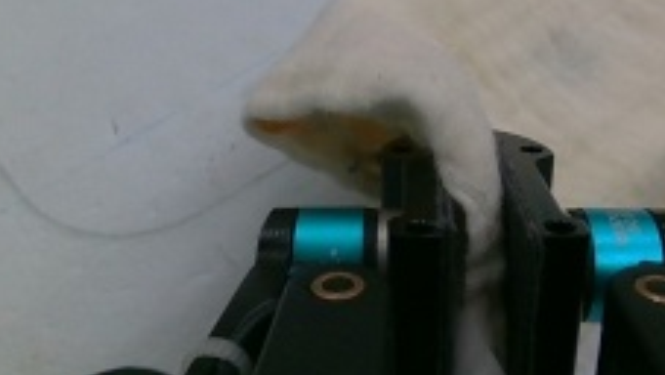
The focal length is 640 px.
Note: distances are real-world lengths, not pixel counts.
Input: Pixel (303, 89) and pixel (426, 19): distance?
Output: around 3.5 cm
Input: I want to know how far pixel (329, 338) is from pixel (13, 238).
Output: around 8.8 cm
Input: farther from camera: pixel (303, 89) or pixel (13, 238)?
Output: pixel (13, 238)
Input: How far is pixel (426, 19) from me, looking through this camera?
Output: around 11.8 cm
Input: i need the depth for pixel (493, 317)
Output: around 8.7 cm
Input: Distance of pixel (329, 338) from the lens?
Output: around 6.3 cm
